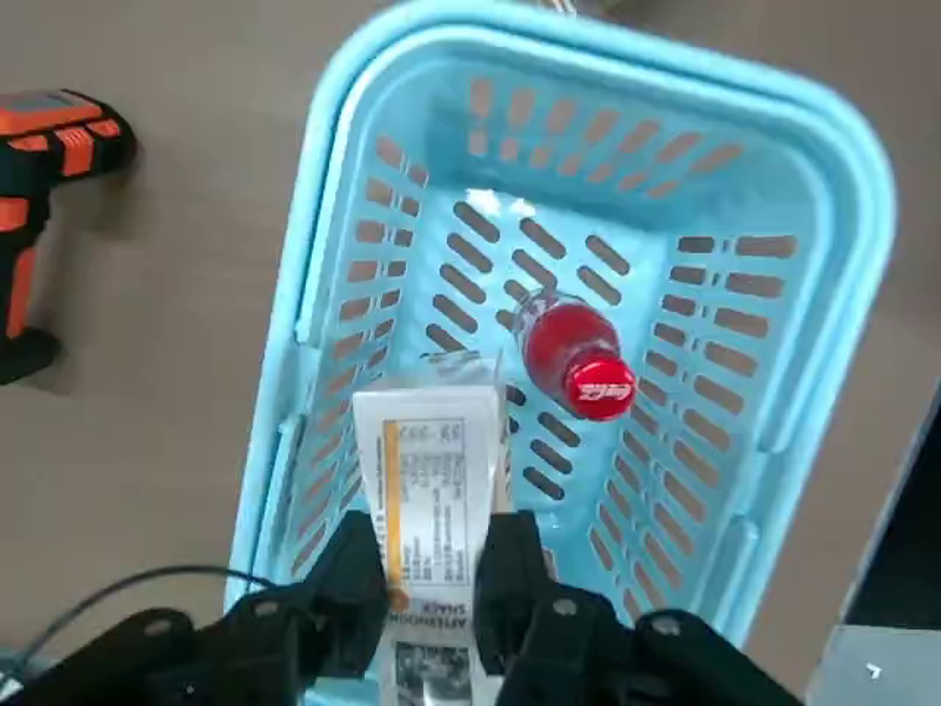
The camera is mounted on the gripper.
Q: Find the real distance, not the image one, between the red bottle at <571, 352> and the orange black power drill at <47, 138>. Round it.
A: 0.32 metres
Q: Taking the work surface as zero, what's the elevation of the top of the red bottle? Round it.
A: 0.19 metres
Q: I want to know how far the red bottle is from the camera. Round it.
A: 0.24 metres
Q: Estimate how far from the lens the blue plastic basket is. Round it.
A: 0.30 metres
